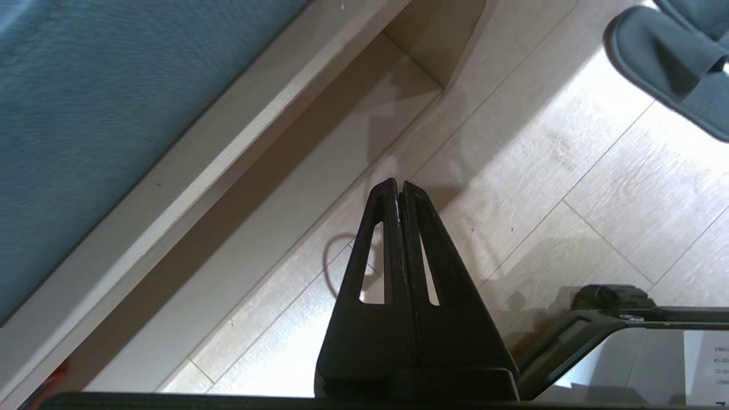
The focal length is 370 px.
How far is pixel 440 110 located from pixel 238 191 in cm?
33.8

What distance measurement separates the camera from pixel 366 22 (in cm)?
17.6

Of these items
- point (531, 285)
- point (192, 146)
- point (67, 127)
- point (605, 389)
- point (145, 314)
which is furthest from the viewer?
point (531, 285)

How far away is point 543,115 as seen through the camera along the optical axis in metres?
0.594

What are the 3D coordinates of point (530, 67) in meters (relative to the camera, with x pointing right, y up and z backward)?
(0.269, 0.227, -0.596)

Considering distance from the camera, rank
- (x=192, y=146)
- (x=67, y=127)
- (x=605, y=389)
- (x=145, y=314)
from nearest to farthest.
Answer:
(x=67, y=127), (x=192, y=146), (x=605, y=389), (x=145, y=314)

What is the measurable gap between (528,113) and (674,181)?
25.5cm

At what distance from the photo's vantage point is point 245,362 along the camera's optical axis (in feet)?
1.924

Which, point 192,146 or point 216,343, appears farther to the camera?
point 216,343

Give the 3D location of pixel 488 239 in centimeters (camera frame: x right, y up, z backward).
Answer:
(19.7, -5.1, -58.9)

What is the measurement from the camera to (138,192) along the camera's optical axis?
0.556 feet

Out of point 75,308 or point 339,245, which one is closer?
point 75,308

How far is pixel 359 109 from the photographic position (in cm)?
52.4

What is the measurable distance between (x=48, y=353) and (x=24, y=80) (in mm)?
138

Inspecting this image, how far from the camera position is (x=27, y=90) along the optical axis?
10.2cm

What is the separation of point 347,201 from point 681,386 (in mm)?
447

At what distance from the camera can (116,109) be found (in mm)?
127

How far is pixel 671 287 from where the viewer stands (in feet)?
1.897

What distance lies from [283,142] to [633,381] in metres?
0.478

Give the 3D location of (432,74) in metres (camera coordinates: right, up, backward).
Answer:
(0.094, 0.185, -0.514)

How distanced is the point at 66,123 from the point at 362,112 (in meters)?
0.431

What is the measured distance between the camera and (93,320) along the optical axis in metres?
0.182
